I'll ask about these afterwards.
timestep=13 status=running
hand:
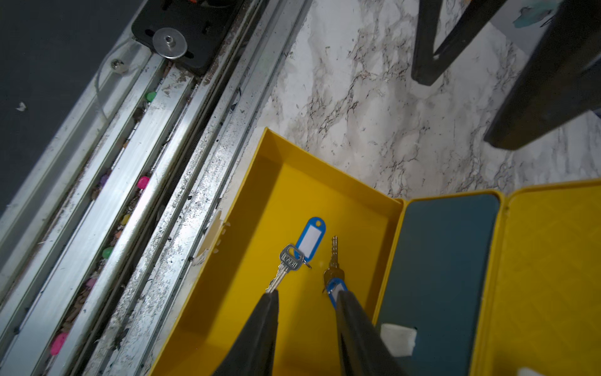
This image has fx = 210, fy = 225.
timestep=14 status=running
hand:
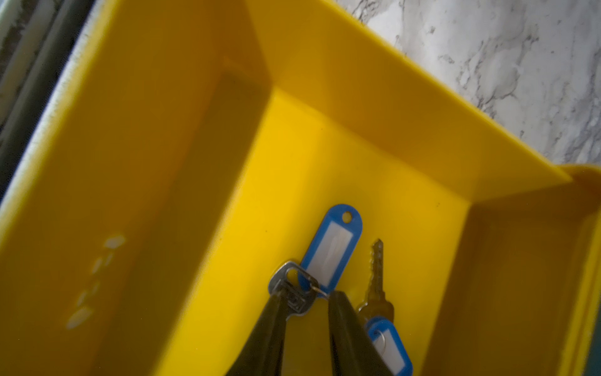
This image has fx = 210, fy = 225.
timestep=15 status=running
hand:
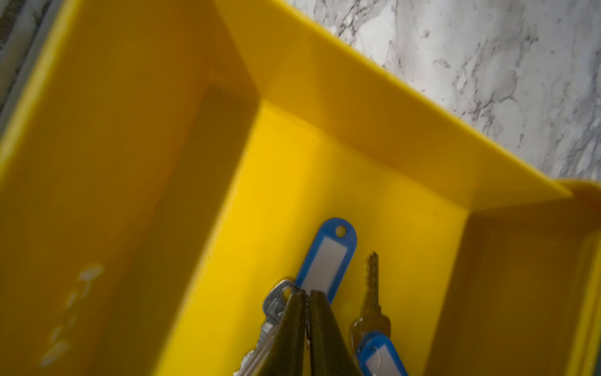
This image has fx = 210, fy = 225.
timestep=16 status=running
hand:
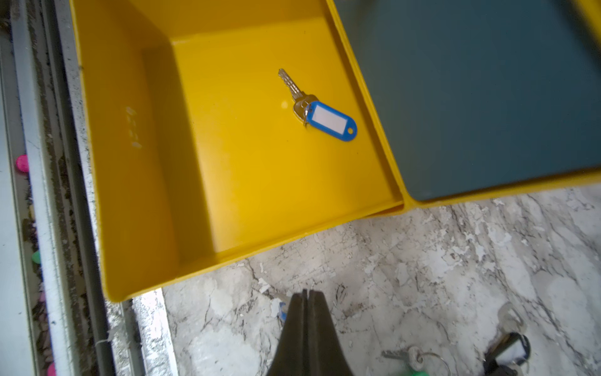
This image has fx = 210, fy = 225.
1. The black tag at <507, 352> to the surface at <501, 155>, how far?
213 mm
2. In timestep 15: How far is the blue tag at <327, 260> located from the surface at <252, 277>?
39 mm
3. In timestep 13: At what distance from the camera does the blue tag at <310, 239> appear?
233 mm
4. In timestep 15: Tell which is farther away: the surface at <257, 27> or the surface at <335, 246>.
The surface at <335, 246>
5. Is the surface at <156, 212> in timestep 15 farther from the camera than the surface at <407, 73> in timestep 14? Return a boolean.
True
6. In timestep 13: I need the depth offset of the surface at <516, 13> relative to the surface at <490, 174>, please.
72 mm
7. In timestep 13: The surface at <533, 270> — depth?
93 mm
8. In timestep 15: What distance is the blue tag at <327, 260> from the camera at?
110 mm
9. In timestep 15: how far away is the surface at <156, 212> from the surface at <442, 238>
161 mm
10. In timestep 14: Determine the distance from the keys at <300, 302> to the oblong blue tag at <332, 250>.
29 mm
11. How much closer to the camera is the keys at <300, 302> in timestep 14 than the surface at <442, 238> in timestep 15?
27 mm
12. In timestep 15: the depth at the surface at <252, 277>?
104 mm
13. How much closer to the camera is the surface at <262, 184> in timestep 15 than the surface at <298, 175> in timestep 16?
73 mm
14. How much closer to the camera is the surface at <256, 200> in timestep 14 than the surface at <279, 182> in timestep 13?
127 mm
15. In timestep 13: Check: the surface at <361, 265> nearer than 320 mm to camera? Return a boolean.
True
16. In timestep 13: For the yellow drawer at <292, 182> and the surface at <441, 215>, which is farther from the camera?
The yellow drawer at <292, 182>
